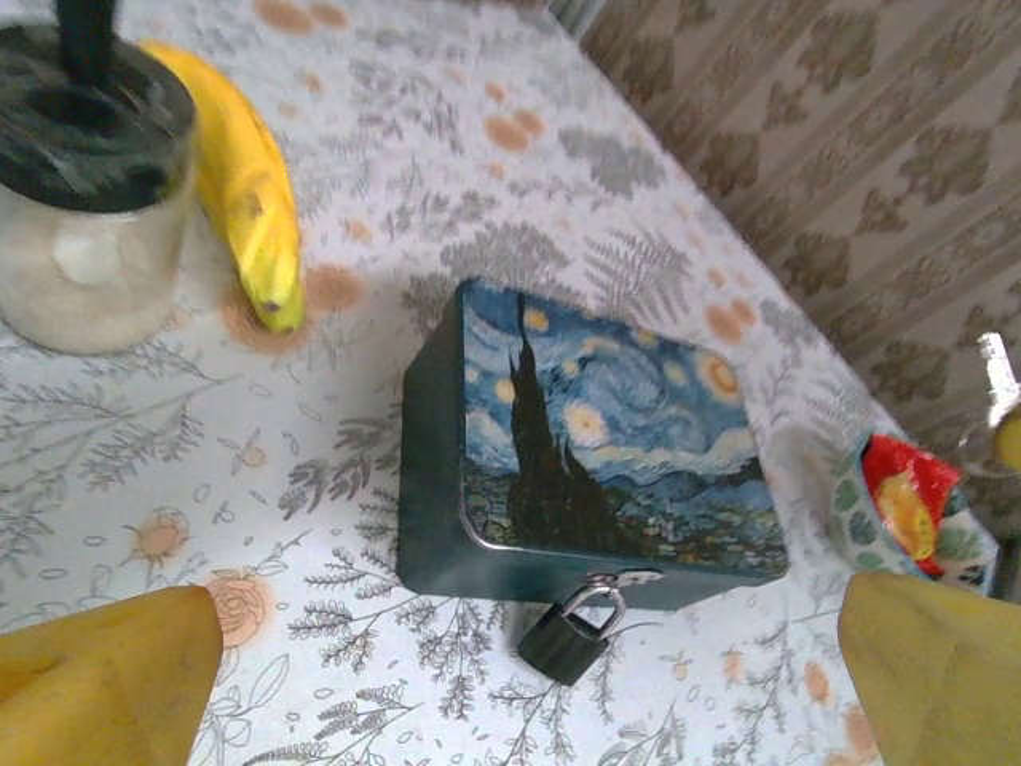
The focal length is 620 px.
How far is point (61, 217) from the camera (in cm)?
19.7
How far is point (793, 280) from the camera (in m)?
0.658
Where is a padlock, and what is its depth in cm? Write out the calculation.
Position in the image: (567, 639)
Edges: (539, 671), (616, 586)
Span in pixels = √((616 − 539)² + (671 − 586)²) = 115 px
Physical span ≈ 5.1 cm
Distance = focal length × physical span / span in pixels = 620 × 5.1 / 115 = 27.5 cm
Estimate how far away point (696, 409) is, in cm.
31.9
